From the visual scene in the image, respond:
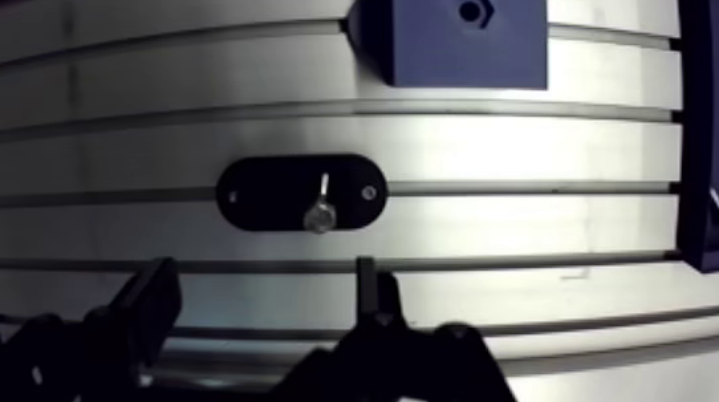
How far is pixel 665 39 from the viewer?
292 mm

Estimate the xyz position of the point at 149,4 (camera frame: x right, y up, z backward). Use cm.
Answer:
(-13.3, 12.6, -28.6)

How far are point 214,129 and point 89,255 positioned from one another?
13.3 centimetres

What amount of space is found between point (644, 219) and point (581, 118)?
8.6 cm

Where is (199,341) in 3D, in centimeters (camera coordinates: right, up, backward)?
(-11.4, -10.0, -34.1)

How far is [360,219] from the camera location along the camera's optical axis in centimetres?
30.2

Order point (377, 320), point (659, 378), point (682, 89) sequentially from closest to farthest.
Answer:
point (377, 320), point (682, 89), point (659, 378)

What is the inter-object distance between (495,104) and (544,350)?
0.18 m

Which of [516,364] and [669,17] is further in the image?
[516,364]

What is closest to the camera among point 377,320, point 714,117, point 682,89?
point 377,320

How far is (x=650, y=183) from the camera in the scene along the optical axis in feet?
1.03

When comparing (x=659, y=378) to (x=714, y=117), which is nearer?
(x=714, y=117)

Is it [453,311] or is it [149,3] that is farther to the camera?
[453,311]

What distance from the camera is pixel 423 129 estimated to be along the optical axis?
0.30m

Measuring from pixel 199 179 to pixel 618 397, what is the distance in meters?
0.34

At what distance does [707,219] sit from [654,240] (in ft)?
0.15

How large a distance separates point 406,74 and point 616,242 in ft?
0.65

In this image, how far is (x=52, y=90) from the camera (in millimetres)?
298

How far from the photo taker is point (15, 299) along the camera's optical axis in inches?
13.22

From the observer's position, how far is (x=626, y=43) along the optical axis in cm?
29.3

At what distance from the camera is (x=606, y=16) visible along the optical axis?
0.28m

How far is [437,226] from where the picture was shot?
0.32 metres

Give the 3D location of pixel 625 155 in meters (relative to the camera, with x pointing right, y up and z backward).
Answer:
(0.175, 0.031, -0.302)
